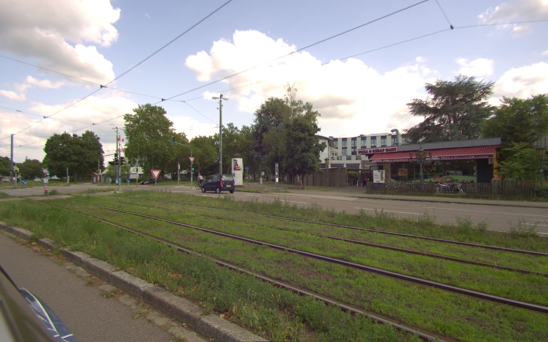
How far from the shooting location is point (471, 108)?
47149 mm

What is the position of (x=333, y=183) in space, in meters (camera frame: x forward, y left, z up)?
(35.20, -7.93, -1.63)

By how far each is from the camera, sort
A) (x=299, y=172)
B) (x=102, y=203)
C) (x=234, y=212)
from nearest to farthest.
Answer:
(x=234, y=212) < (x=102, y=203) < (x=299, y=172)

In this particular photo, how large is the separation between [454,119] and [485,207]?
42770mm

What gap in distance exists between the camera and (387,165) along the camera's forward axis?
29.1 metres

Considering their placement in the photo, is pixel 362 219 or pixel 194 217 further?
pixel 194 217

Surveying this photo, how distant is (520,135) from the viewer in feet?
64.5

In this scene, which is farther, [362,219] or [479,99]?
[479,99]

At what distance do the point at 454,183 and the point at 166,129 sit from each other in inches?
2501

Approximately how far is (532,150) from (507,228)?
46.2ft

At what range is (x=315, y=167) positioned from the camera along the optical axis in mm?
31461

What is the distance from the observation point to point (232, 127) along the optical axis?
6120cm

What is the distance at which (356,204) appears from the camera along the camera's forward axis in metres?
15.2

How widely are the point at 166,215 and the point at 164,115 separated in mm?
61929

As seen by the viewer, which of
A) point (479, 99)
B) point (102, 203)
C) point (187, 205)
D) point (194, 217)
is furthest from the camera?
point (479, 99)

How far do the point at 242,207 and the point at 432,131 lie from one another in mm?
45560

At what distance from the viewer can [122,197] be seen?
21022 mm

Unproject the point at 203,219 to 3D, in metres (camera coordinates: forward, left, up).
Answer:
(9.84, 2.30, -1.64)

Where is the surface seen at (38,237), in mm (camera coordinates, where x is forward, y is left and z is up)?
(6281, 5094, -1444)

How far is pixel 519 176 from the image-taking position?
55.8 feet

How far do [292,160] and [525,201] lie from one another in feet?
65.3

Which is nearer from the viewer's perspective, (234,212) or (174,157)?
(234,212)

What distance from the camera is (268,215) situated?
10.9 meters
